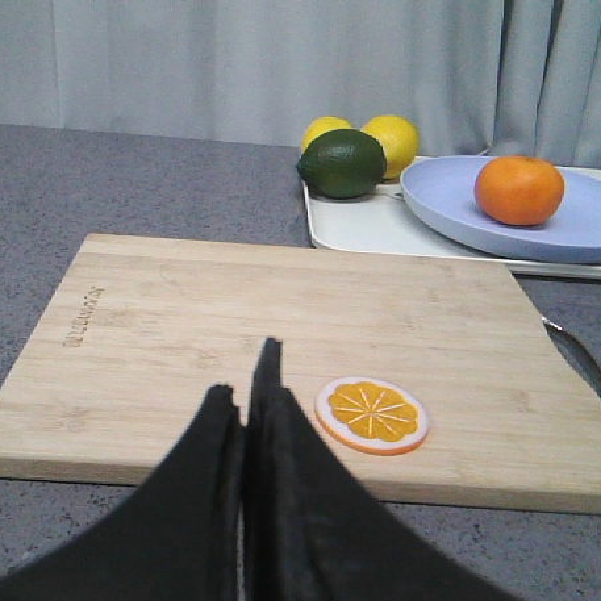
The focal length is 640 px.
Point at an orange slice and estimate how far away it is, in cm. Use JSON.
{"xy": [367, 413], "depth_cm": 33.3}
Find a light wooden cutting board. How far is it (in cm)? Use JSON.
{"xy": [151, 321], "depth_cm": 40.0}
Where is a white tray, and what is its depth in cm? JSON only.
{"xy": [376, 222], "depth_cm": 60.0}
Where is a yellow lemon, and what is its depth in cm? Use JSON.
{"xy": [396, 134], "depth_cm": 66.9}
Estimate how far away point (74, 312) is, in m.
0.40
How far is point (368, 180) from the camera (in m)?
0.62
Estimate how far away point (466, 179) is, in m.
0.68
